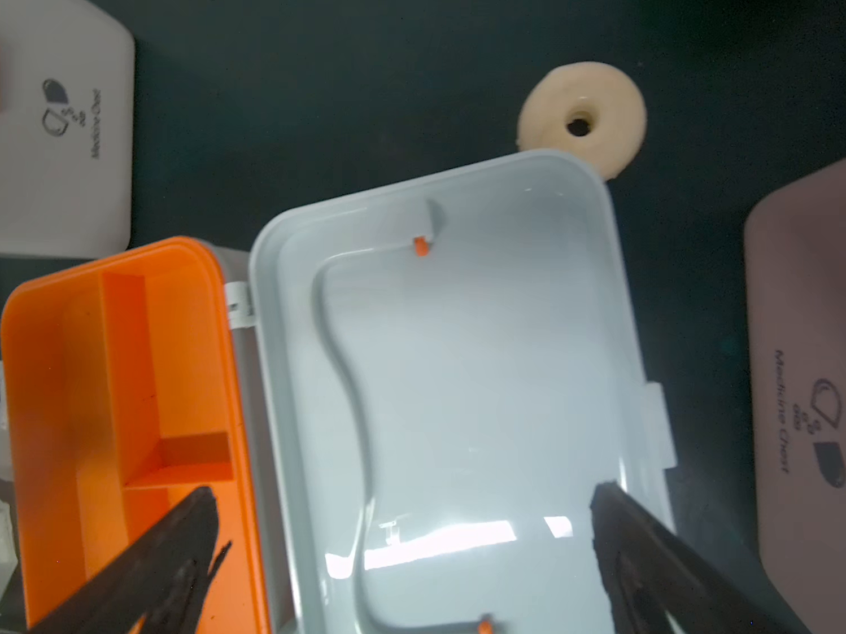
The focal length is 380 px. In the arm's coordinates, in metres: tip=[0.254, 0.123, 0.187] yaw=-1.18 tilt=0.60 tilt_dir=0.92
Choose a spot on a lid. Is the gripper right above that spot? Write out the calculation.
Lid: at (461, 393)
Where the gripper would land: (459, 418)
Gap right in the image: about 0.001 m
Gap up in the image: about 0.010 m
Image right, in the arm's axes = (cos(yaw), sin(yaw)) = (cos(-1.18), sin(-1.18)) = (0.381, -0.925)
Image up, in the arm's axes = (-sin(yaw), cos(yaw)) = (0.925, 0.381)
Move = gap right * image right + gap up * image up = 0.001 * (0.381, -0.925) + 0.010 * (0.925, 0.381) = (0.010, 0.003) m
New position = tip + move = (0.254, 0.123) + (0.010, 0.003) = (0.264, 0.126) m
Length of the move = sqrt(0.010^2 + 0.003^2) = 0.010 m
Lined up (within 0.02 m)? 0.010 < 0.02, so yes
